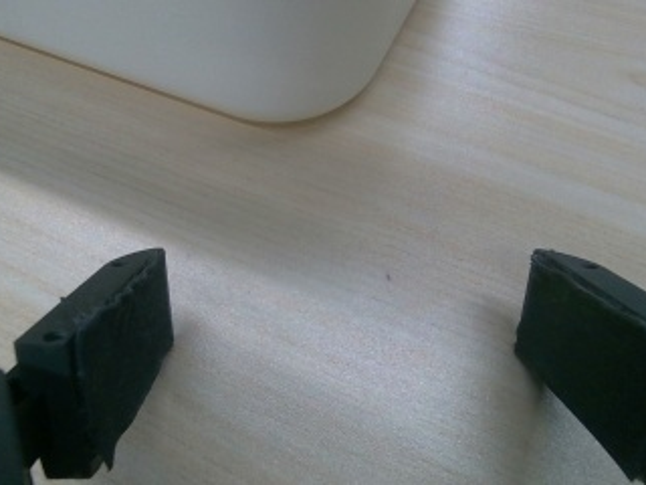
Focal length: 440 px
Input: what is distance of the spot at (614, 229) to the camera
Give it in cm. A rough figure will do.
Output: Roughly 12 cm.
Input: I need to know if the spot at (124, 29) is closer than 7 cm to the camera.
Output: no
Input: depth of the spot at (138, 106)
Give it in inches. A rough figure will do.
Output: I'd estimate 5 in.
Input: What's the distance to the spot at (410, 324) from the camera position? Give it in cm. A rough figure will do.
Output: 10 cm, roughly.
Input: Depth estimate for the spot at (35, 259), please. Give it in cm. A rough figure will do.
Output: It's roughly 11 cm from the lens.
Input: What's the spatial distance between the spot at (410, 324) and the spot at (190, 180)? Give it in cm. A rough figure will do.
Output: Looks like 7 cm.
